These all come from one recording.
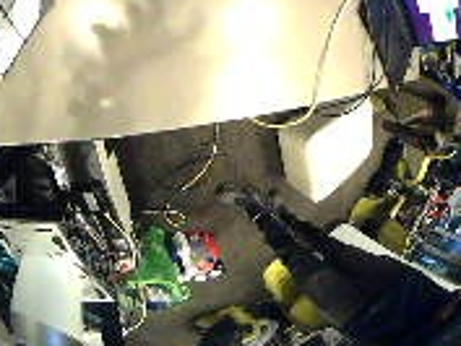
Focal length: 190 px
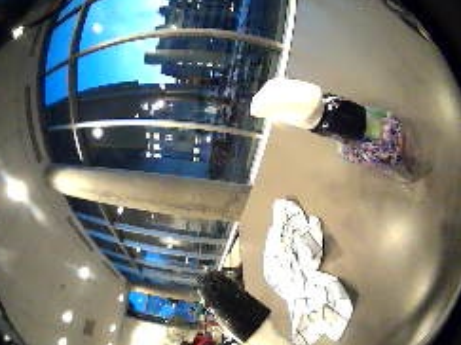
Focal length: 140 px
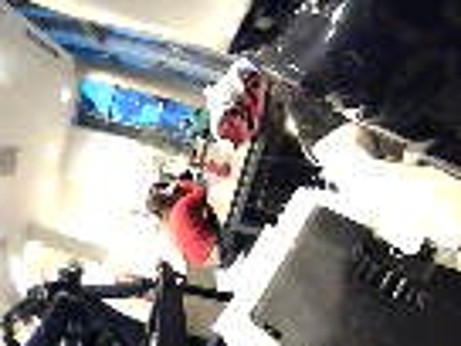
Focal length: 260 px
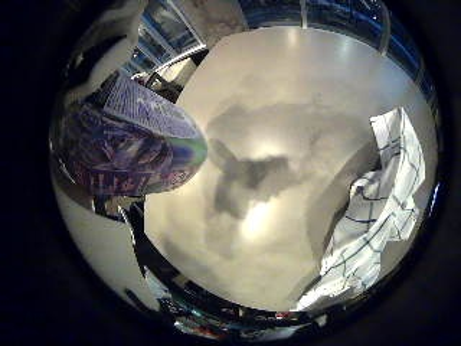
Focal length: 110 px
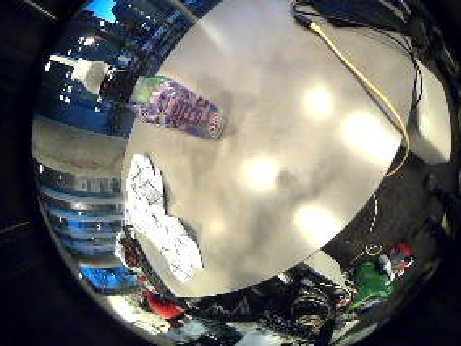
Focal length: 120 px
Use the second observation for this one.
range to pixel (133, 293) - 4110 millimeters.
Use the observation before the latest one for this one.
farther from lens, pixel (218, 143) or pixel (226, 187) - Pixel (218, 143).
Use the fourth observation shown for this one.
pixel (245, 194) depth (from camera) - 171 millimeters.
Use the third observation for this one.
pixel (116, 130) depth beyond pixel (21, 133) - 2118 millimeters.
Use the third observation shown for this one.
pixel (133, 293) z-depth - 1292 millimeters.
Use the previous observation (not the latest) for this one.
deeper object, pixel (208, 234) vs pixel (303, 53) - Pixel (303, 53).
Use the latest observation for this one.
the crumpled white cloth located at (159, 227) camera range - 339 millimeters.
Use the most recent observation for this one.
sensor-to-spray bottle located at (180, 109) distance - 133 millimeters.
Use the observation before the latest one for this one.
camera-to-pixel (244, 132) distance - 207 millimeters.
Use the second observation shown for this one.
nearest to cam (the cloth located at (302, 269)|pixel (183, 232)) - The cloth located at (302, 269).
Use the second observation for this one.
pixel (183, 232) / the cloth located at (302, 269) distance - 3597 millimeters.
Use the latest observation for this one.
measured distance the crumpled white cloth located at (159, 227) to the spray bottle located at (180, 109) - 353 millimeters.
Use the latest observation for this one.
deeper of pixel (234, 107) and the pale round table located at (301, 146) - Pixel (234, 107).
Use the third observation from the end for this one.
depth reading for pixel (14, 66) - 3385 millimeters.
